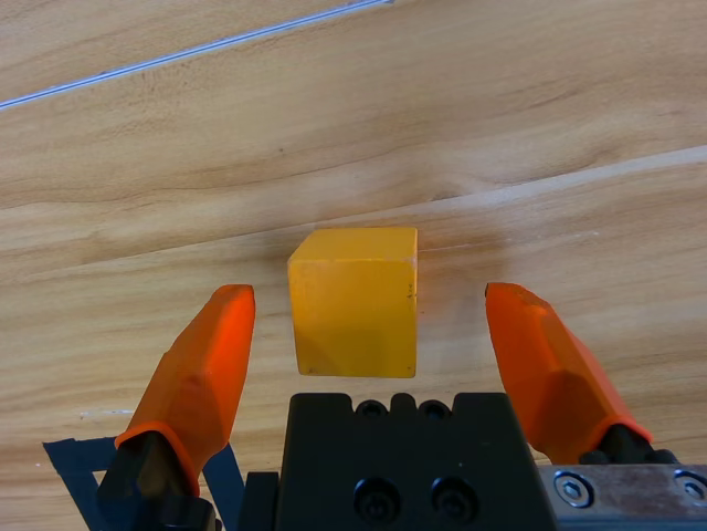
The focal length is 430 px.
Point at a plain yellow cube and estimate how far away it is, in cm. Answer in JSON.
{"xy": [351, 276], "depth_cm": 12.2}
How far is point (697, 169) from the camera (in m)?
0.142
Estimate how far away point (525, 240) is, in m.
0.157
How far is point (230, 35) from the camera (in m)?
0.145
